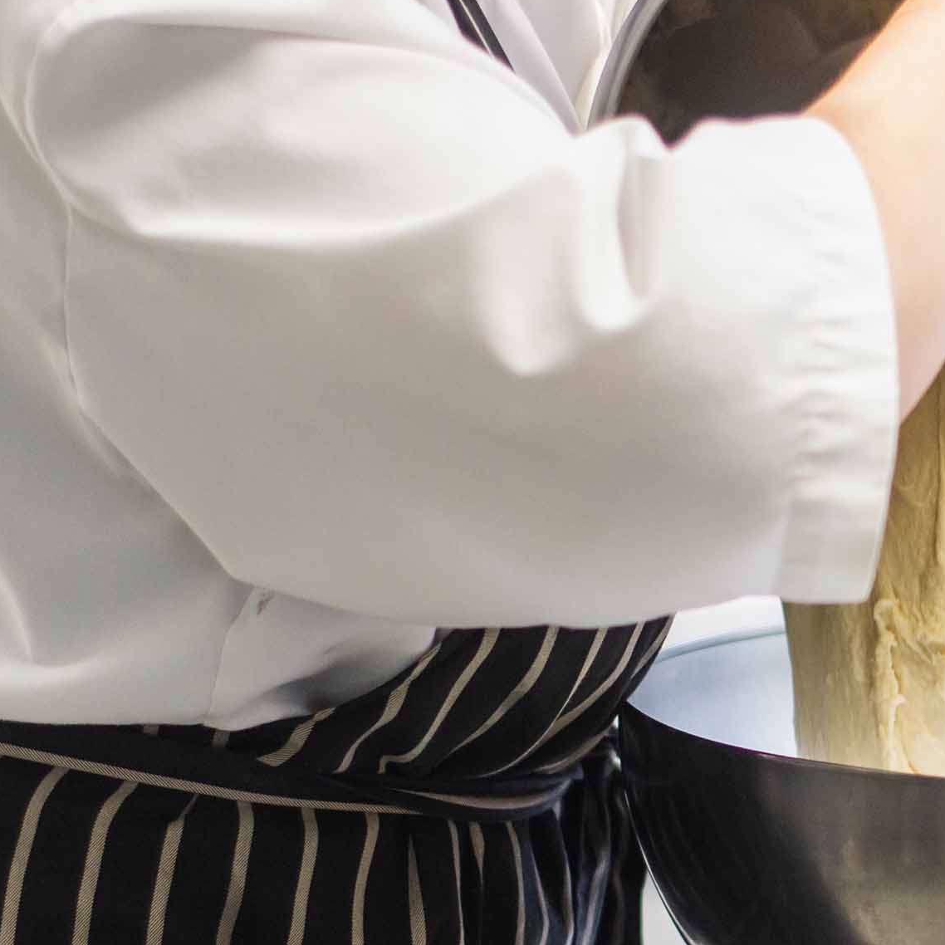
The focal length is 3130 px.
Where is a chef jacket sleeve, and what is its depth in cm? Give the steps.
Position in the image: (452, 308)
Edge pixels: (24, 110), (885, 506)
Apparent size = √((885 − 24)² + (506 − 110)²) = 948 px
Real size ≈ 32.0 cm
Distance = focal length × real size / apparent size = 3130 × 32.0 / 948 = 105.7 cm
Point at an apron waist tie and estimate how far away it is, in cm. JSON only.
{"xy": [322, 790], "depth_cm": 123.2}
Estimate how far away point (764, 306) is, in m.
1.046
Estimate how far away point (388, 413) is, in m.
1.053
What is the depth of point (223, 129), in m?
1.050
